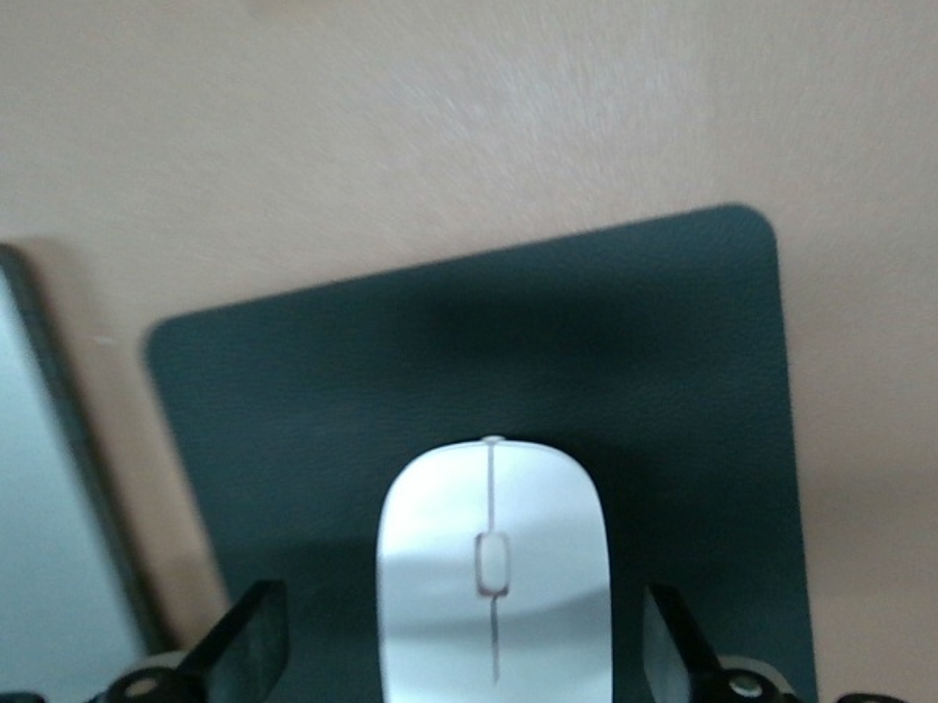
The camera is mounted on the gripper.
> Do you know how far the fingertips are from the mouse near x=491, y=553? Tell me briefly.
From the end effector fingertips to the mouse near x=491, y=553 it is 2.1 centimeters.
